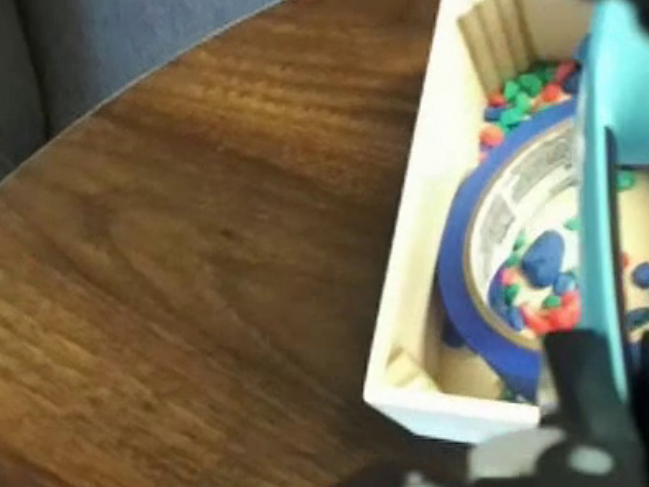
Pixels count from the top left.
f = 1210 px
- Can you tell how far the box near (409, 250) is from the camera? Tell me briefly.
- I'd say 0.332 meters.
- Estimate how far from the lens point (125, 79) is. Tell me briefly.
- 1.214 meters from the camera.
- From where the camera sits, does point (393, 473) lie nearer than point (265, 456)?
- Yes.
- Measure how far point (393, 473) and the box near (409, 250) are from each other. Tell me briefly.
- Around 0.212 meters, point to point.
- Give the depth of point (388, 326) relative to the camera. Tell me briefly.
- Point (388, 326) sits about 0.321 meters away.
